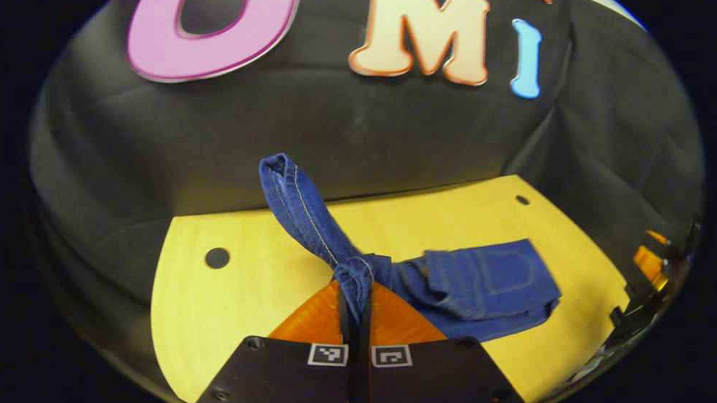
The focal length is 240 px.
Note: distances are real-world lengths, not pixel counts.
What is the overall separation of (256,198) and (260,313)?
9.58 inches

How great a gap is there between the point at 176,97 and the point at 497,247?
641mm

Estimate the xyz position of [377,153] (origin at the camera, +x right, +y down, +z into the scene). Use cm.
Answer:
(3.7, -10.4, 43.1)

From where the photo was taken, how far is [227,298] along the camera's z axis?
303 mm

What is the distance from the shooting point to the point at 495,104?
1.438 feet

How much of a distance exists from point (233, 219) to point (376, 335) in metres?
0.45

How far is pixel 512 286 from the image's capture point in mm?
327

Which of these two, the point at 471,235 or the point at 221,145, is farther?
the point at 471,235

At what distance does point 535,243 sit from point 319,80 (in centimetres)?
61.1

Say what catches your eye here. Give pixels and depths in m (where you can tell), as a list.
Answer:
- cloth (293, 194)
- back pocket (502, 274): 0.350 m

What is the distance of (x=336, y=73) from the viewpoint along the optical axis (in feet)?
0.94

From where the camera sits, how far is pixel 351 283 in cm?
12.6

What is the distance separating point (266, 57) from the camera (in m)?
0.23

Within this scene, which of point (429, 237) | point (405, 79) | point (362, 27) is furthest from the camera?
point (429, 237)

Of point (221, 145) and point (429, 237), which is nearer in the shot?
point (221, 145)

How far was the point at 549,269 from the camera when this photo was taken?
376mm

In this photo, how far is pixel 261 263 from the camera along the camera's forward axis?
37.1cm

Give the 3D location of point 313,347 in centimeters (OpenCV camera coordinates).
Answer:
(-1.7, 6.1, 6.8)
